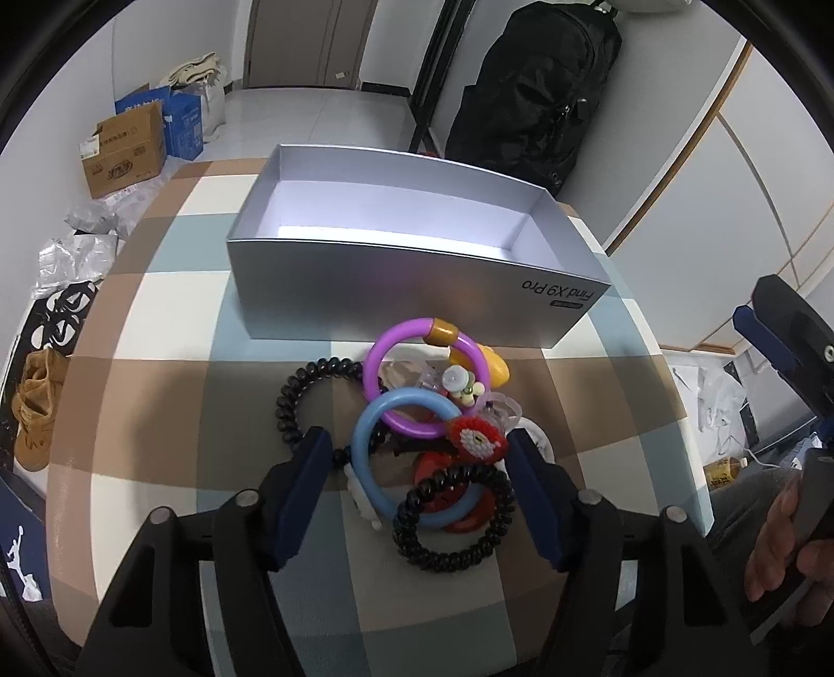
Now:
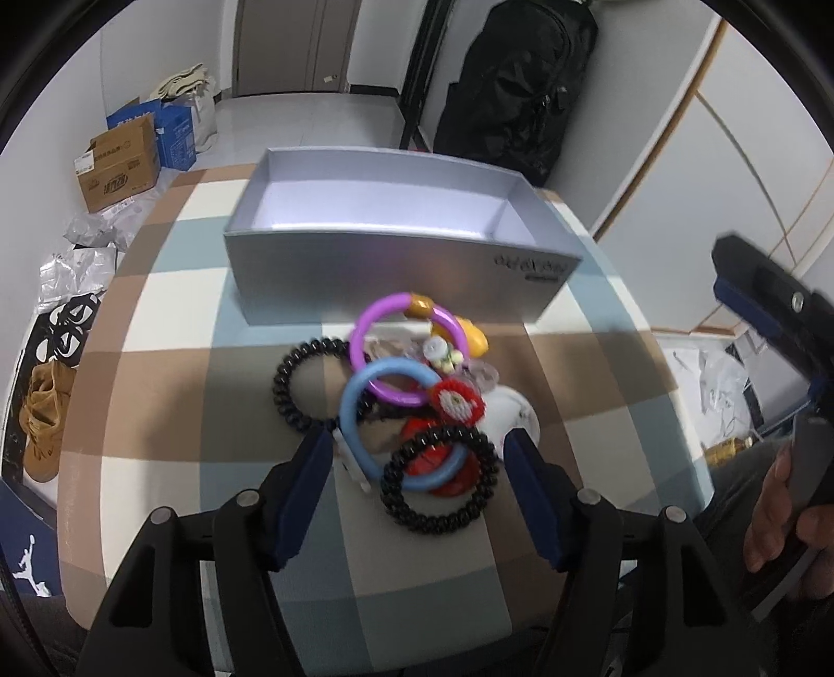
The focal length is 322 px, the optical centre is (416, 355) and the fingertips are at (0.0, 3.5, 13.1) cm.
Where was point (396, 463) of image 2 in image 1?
[411, 503]
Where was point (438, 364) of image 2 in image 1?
[458, 395]
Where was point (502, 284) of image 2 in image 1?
[525, 307]
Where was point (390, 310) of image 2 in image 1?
[409, 335]
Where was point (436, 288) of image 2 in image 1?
[452, 308]
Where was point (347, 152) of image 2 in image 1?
[363, 152]
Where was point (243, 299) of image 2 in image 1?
[245, 309]
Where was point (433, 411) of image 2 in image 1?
[450, 444]
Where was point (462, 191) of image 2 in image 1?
[481, 202]
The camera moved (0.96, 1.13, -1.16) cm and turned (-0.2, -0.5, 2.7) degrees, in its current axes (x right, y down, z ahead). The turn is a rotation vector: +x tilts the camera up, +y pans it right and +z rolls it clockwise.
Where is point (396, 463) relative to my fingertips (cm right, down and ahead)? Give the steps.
In image 1: (411, 503)
Lens distortion: too large to triangulate
Depth ≈ 11.9 cm
Right of the camera ≈ -0.8 cm
Down from the camera ≈ 4.2 cm
Offset = (right, down, depth) - fingertips = (-0.8, 4.2, 11.9) - (0.0, 3.5, 13.1) = (-0.8, 0.7, -1.2) cm
Between the fingers? yes
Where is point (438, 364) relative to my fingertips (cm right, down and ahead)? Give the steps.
In image 1: (458, 395)
Lens distortion: small
Without the rotation = (458, 395) rotated by (0.2, 0.5, -2.7) degrees = (463, 392)
Disparity in y = 392 - 364 = 28 px
Pixels from centre = 392 - 355 = 37 px
Depth = (focal length × move down - pixels from centre × move ahead) / disparity = (322 × 1.13 - 37 × (-1.16)) / 28 = (363.86 - (-42.92)) / 28 = 406.78 / 28 = 14.5 cm
Right of the camera = (x - centre x) × depth / focal length = (438 - 416) × 14.5 / 322 = 1.0 cm
Down from the camera = (y - centre y) × depth / focal length = (364 - 355) × 14.5 / 322 = 0.4 cm
Offset = (right, down, depth) - fingertips = (1.0, 0.4, 14.5) - (0.0, 3.5, 13.1) = (1.0, -3.1, 1.4) cm
Between the fingers? no
